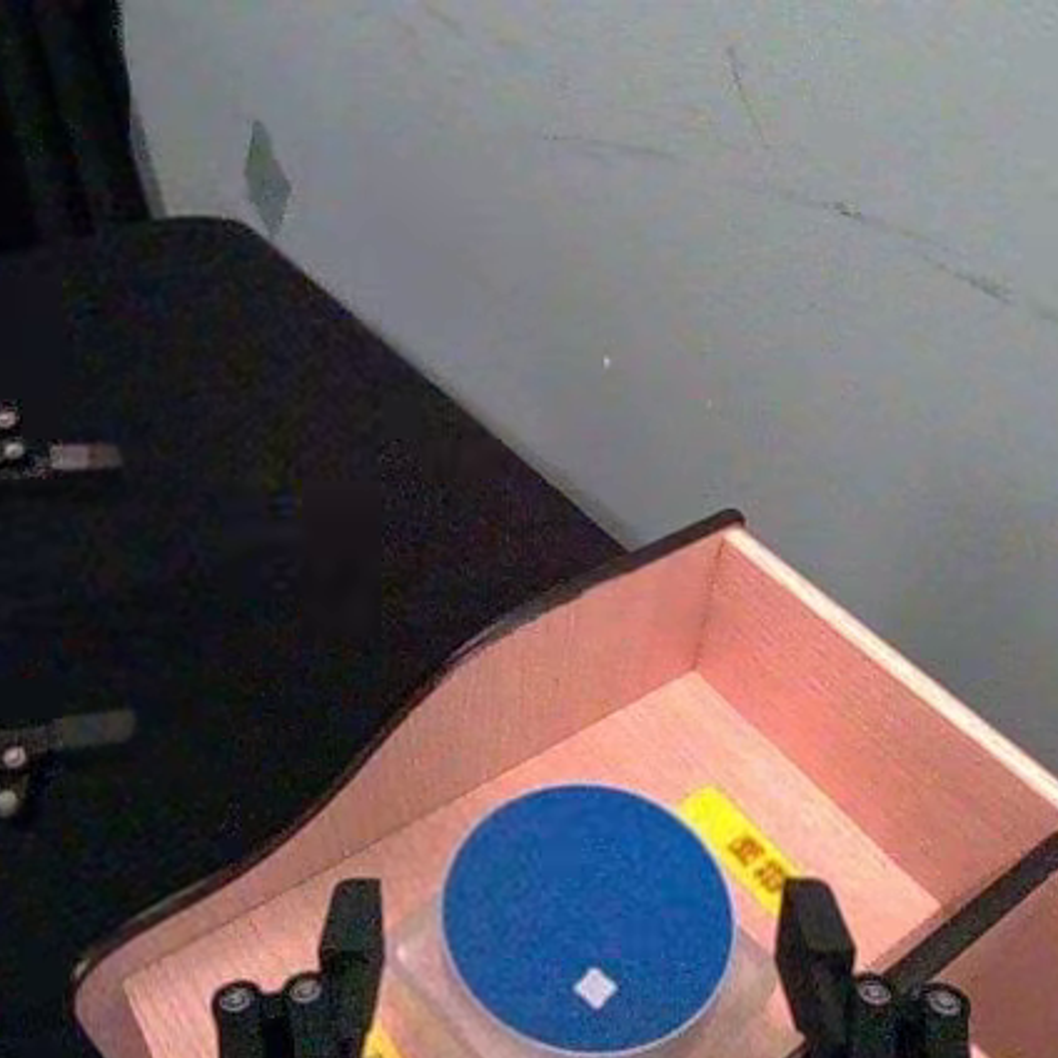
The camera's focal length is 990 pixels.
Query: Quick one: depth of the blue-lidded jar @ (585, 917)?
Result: About 17.3 centimetres.
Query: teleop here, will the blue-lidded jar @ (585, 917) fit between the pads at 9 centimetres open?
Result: Yes.
